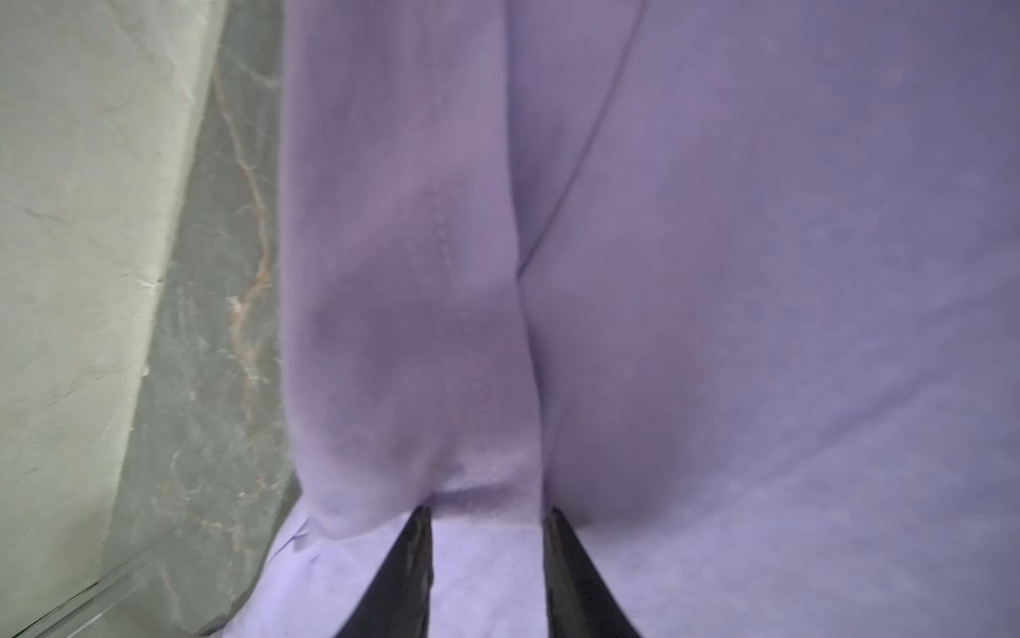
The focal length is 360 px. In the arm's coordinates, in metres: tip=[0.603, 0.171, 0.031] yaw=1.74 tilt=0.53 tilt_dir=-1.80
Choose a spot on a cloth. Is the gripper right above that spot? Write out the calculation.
Cloth: pixel (773, 277)
Going straight down, the gripper lands at: (494, 506)
Error right in the image ≈ 0.052 m
Error up in the image ≈ 0.063 m
Image right, in the arm's axes = (cos(yaw), sin(yaw)) = (cos(1.74), sin(1.74)) = (-0.168, 0.986)
Image up, in the arm's axes = (-sin(yaw), cos(yaw)) = (-0.986, -0.168)
Move = error right * image right + error up * image up = 0.052 * (-0.168, 0.986) + 0.063 * (-0.986, -0.168) = (-0.071, 0.041) m
Target = tip + move = (0.603, 0.171) + (-0.071, 0.041) = (0.532, 0.212) m
Distance to move = sqrt((-0.071)^2 + 0.041^2) = 0.082 m
Lined up (within 0.02 m)? 0.082 >= 0.02, so no
